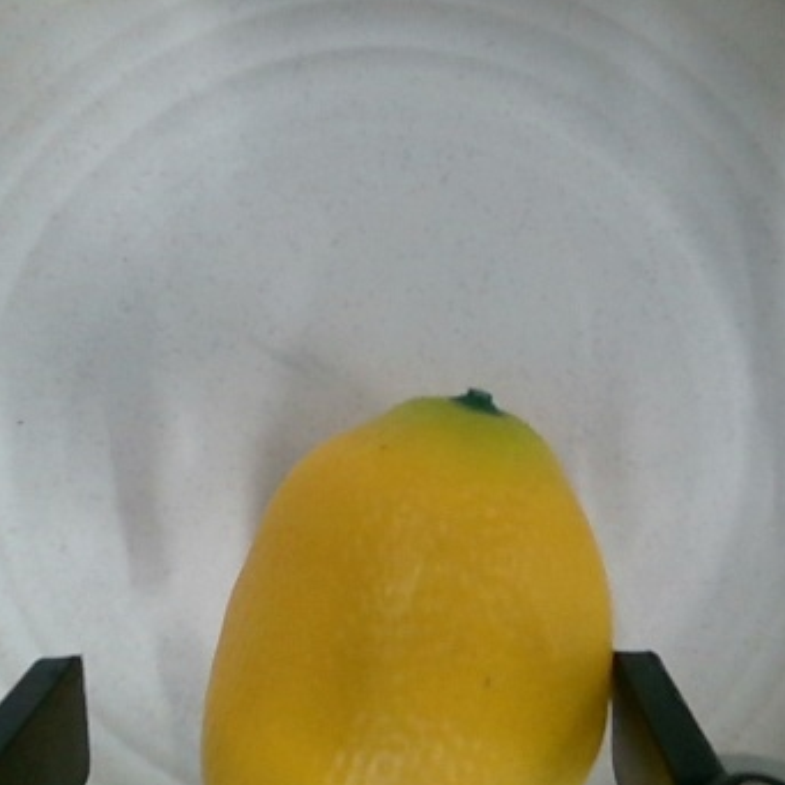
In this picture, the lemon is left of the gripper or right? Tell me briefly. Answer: The lemon? right.
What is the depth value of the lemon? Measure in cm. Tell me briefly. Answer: Looks like 12.3 cm.
